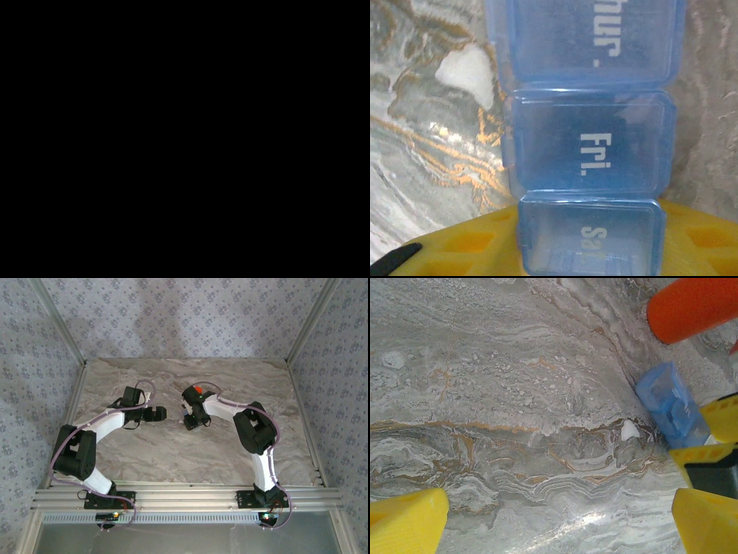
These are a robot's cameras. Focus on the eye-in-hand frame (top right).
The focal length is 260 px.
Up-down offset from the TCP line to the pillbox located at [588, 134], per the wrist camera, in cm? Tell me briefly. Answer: About 3.9 centimetres up.
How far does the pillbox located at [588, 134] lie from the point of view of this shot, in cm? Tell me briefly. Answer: Roughly 6.7 centimetres.
